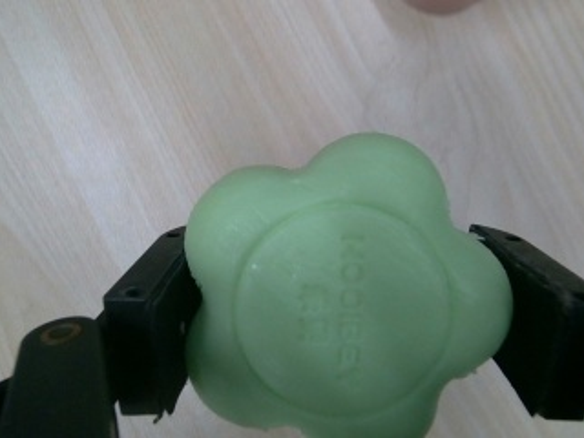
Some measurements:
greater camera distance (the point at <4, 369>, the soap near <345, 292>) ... point at <4, 369>
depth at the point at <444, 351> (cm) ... 6.7
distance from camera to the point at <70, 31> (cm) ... 15.5
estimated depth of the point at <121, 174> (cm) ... 15.5
